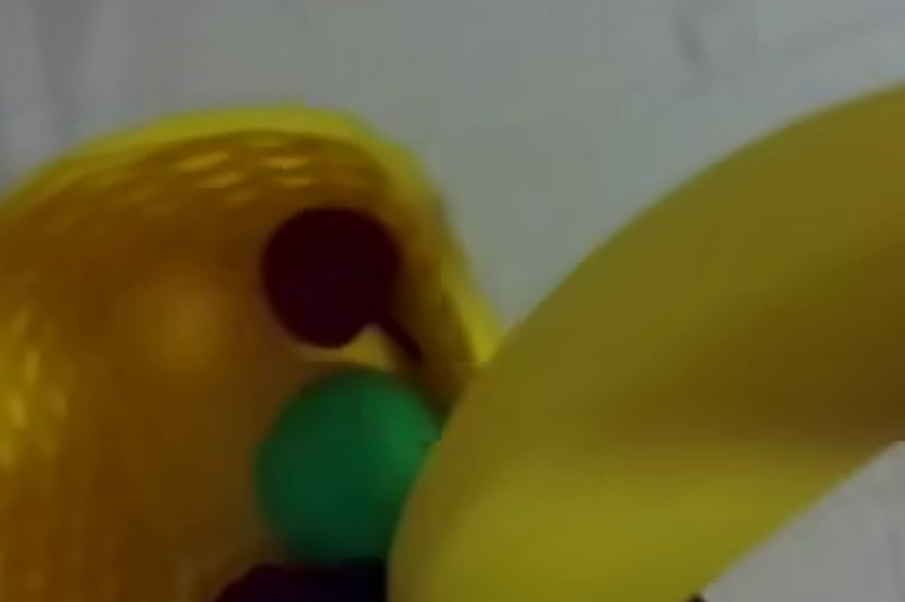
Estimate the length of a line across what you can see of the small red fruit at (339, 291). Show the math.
Physical size ≈ 4.8 cm
Endpoints: (339, 209), (339, 345)
Size in pixels = 345 - 209 = 136 px
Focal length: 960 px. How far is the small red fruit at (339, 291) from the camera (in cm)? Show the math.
Depth = focal length × physical size / size in pixels = 960 × 4.8 / 136 = 33.9 cm
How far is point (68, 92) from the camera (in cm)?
35.9
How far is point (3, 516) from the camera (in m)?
0.293
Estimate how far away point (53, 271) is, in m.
0.310
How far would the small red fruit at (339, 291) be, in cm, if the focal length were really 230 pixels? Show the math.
Depth = focal length × physical size / size in pixels = 230 × 4.8 / 136 = 8.1 cm
